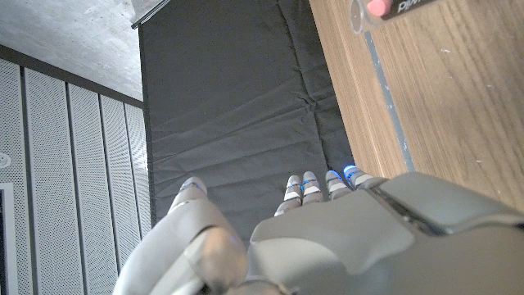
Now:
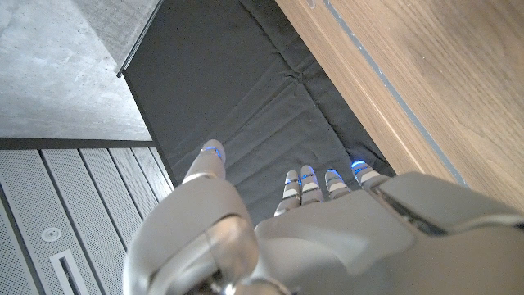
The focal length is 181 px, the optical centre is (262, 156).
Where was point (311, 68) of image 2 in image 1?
[327, 101]
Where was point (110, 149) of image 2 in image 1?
[102, 96]
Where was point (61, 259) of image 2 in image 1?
[0, 191]
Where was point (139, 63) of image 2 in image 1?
[158, 23]
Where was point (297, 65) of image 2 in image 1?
[314, 92]
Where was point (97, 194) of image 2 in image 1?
[68, 136]
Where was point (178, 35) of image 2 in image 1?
[206, 12]
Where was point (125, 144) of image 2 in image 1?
[120, 97]
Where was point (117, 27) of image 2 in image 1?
out of view
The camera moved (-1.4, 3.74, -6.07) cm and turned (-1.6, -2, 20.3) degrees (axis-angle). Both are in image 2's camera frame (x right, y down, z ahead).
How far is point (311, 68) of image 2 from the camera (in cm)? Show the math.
Match in image 1: (327, 101)
Lens distortion: small, but non-square pixels can throw off triangulation
Estimated depth ≈ 63.9 cm
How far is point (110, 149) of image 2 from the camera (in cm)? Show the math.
Match in image 1: (102, 96)
Lens distortion: small
With the camera's turn undone = (102, 96) rotated by (1.6, 2, -20.3) degrees = (101, 149)
Parallax in x = 101 - 110 = -9 px, too small to triangulate
Estimated depth ≈ 149.8 cm
